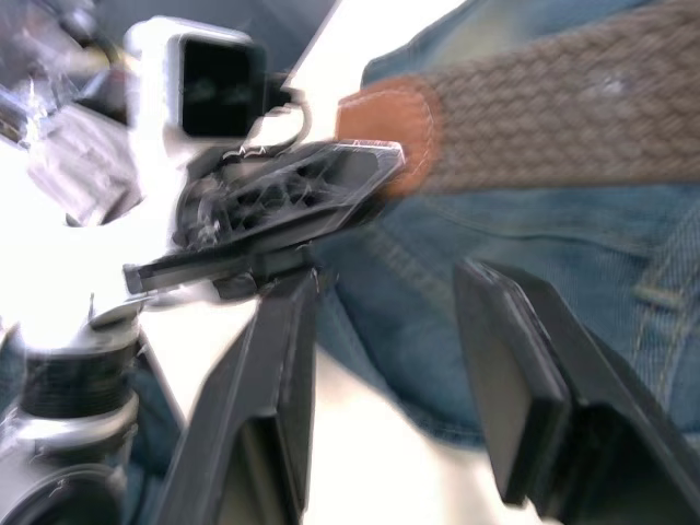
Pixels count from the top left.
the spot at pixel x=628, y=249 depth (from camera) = 17.2 centimetres.
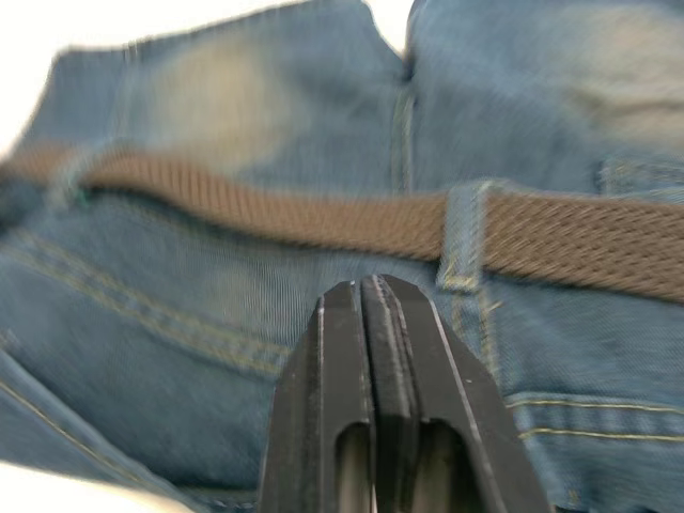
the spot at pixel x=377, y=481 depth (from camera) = 5.9 centimetres.
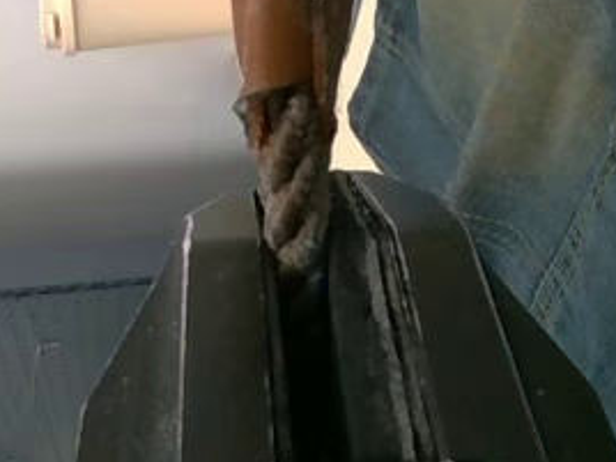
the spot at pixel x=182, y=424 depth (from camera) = 6.1 centimetres.
